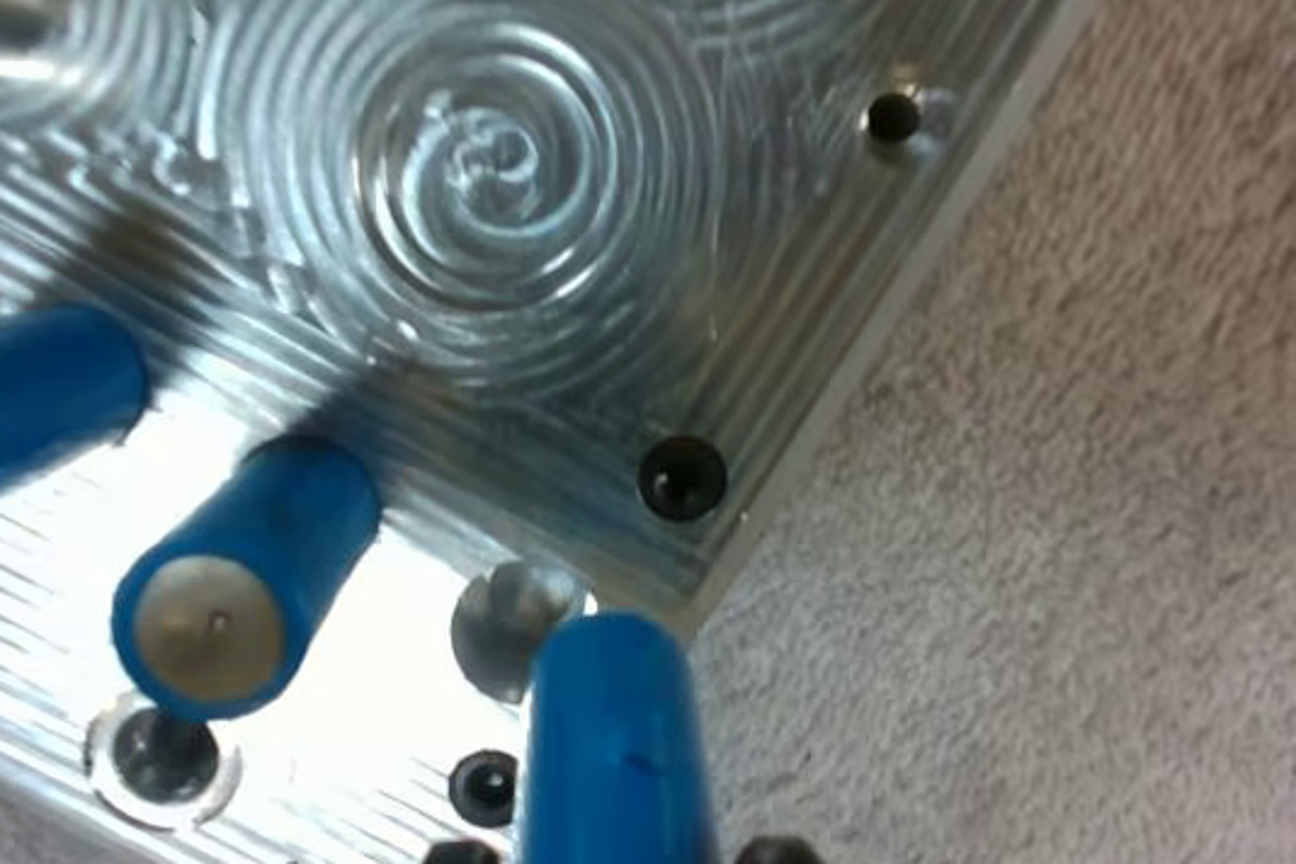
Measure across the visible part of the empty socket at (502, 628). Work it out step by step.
Real size ≈ 1.7 cm
Edge pixels: (470, 680), (543, 565)
Size in pixels = sqrt((543 - 470)^2 + (680 - 565)^2) = 136 px
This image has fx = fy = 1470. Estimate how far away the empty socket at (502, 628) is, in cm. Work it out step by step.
Distance from the camera = focal length * real size / size in pixels = 1470 * 1.7 / 136 = 18.4 cm
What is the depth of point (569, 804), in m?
0.114
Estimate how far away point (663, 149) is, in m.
0.167
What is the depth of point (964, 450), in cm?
23.1
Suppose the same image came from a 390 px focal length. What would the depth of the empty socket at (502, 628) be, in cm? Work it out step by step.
Distance from the camera = focal length * real size / size in pixels = 390 * 1.7 / 136 = 4.9 cm
